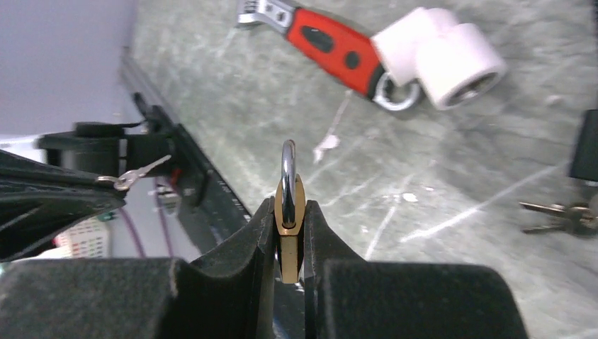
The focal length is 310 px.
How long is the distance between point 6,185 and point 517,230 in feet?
0.893

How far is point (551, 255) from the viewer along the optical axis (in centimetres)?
15.6

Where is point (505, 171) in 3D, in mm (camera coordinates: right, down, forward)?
(116, 1, 169)

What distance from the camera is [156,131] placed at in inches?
19.45

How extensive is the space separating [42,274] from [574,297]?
0.692 ft

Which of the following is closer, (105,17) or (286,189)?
(286,189)

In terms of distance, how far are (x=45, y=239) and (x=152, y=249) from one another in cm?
41.3

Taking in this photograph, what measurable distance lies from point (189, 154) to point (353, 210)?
27.2 centimetres

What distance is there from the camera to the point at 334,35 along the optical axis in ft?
0.744

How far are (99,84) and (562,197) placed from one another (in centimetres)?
73.9

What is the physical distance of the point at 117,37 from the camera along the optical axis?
589 mm

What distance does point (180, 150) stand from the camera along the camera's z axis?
436 mm

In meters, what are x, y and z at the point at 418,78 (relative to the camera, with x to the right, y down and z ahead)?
(0.069, -0.053, 0.175)

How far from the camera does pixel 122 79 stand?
62.8cm

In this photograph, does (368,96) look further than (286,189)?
Yes

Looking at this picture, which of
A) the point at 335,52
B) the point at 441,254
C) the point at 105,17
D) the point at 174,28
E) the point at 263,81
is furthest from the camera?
the point at 105,17

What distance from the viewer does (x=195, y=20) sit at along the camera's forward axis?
40.4 cm

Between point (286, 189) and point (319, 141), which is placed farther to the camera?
point (319, 141)

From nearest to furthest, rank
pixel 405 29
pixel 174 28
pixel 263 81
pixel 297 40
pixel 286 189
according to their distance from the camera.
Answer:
pixel 286 189 < pixel 405 29 < pixel 297 40 < pixel 263 81 < pixel 174 28

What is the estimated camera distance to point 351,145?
0.242 m

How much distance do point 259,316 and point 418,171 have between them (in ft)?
0.520

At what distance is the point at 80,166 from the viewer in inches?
13.87

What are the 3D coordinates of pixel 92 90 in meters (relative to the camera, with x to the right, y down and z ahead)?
(-0.415, -0.159, 0.619)
